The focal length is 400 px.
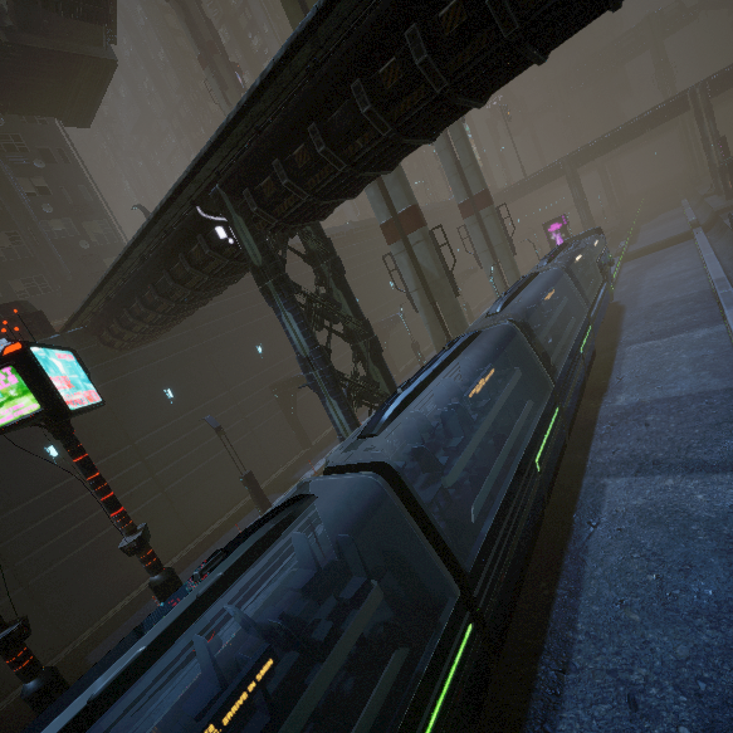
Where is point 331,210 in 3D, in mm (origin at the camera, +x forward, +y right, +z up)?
(12328, -1049, 4691)

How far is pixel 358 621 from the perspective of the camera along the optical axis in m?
5.58

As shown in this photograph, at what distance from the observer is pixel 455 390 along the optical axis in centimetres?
1222

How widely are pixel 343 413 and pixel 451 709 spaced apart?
7.85m

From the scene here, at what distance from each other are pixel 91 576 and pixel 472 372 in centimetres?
1847

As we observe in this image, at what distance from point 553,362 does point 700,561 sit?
736 cm

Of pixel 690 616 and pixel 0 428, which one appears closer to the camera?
pixel 0 428

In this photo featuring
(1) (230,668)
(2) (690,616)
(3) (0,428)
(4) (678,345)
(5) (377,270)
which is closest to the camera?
(3) (0,428)

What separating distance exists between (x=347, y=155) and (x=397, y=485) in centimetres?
716

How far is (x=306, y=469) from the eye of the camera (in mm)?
23166

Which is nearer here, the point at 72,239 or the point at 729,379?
the point at 729,379

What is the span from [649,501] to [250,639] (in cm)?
1214

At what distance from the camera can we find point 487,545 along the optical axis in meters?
8.10

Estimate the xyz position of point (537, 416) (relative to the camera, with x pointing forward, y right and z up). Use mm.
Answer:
(11810, 5076, -1501)

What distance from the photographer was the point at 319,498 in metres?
7.97

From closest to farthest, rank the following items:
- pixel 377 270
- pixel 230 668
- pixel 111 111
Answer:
1. pixel 230 668
2. pixel 377 270
3. pixel 111 111

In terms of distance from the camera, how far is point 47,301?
2839cm

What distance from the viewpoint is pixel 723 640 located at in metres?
7.27

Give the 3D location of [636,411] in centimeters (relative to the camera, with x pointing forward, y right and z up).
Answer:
(1551, 1056, -178)

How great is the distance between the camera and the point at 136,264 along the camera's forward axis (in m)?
15.2

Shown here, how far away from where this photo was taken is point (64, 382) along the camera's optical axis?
7.94m

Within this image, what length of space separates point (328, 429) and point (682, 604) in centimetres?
2282

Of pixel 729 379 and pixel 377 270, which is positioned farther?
pixel 377 270
